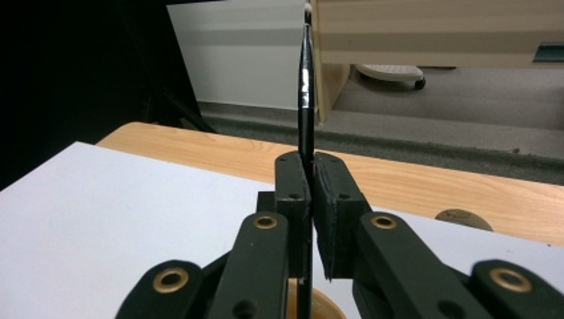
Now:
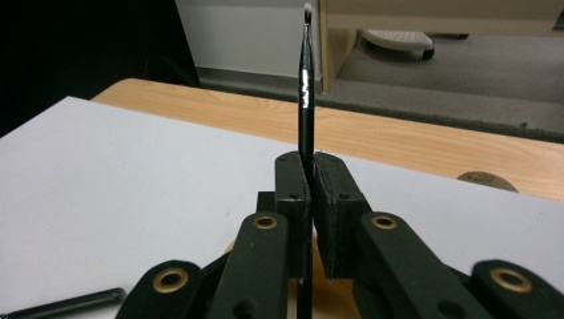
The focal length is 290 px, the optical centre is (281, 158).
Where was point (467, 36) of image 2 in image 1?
[455, 68]
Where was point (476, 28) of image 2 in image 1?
[463, 61]
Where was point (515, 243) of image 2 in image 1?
hidden
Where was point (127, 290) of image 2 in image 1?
out of view
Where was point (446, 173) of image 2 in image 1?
[426, 211]
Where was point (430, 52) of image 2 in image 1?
[421, 82]
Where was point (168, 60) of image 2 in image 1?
[170, 96]
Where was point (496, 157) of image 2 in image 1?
[472, 195]
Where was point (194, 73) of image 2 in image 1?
[196, 108]
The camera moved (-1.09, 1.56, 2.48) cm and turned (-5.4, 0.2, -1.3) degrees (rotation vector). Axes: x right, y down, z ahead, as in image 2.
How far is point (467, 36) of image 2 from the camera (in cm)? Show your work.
In image 1: (455, 68)
Lens distortion: small
With the camera's turn undone = (455, 68) rotated by (5.4, -0.2, 1.3) degrees = (462, 41)
Disparity in x = 462 - 467 = -5 px, too small to triangulate
Depth ≈ 175.7 cm
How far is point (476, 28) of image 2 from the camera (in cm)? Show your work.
In image 1: (463, 61)
Lens distortion: small
With the camera's turn undone = (463, 61) rotated by (5.4, -0.2, 1.3) degrees = (471, 34)
Disparity in y = 34 - 28 = 6 px, too small to triangulate
Depth ≈ 107.2 cm
